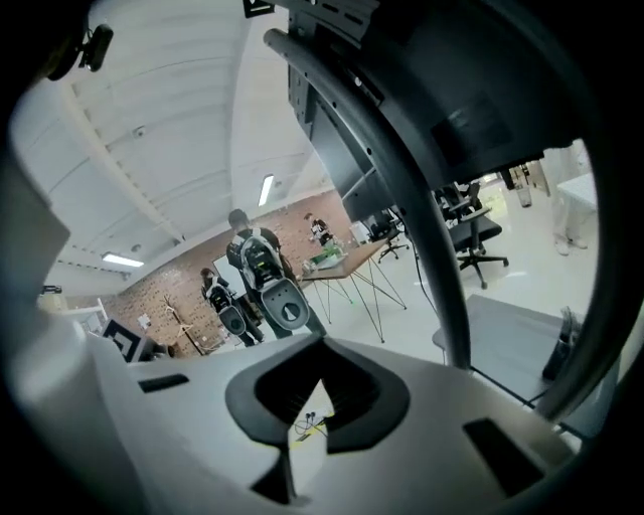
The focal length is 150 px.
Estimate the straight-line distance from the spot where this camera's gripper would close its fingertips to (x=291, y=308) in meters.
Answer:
1.289

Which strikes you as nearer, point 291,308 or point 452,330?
point 452,330

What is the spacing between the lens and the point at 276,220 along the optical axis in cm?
399.2

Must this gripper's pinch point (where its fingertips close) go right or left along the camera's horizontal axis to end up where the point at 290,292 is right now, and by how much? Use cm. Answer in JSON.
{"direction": "left", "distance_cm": 26.5}

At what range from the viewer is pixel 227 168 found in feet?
7.051

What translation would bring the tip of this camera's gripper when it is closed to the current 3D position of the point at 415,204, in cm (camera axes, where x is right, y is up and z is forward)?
(12.1, 11.6, 5.6)

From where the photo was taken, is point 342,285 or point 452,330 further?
point 342,285

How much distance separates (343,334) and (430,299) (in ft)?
3.180

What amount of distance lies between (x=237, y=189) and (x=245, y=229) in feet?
7.317

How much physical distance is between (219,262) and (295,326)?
2284 mm

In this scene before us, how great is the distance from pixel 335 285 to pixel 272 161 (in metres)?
2.770

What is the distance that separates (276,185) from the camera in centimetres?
351.6

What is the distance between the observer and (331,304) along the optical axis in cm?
235.3

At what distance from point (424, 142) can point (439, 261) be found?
0.179 m

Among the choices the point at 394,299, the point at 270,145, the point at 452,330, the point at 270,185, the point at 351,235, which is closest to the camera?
the point at 452,330

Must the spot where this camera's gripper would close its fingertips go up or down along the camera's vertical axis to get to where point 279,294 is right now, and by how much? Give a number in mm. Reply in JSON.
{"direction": "down", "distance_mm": 281}

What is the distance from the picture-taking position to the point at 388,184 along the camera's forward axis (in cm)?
17.8

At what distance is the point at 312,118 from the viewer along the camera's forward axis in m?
0.350

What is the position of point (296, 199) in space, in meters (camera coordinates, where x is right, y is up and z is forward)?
(-0.728, 1.653, 4.241)

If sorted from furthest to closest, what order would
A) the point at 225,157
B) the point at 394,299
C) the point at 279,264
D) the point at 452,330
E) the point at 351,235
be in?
the point at 351,235 > the point at 225,157 > the point at 394,299 > the point at 279,264 > the point at 452,330

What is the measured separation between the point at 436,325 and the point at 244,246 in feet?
5.471

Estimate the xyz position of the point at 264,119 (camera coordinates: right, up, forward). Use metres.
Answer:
(-0.801, 1.925, 1.621)

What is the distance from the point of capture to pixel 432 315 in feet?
3.572

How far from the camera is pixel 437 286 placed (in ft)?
0.618

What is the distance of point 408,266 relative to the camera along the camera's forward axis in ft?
7.053

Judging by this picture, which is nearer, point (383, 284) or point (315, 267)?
point (315, 267)

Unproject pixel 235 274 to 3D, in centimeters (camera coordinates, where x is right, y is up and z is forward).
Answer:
(-161.7, -34.0, 264.6)
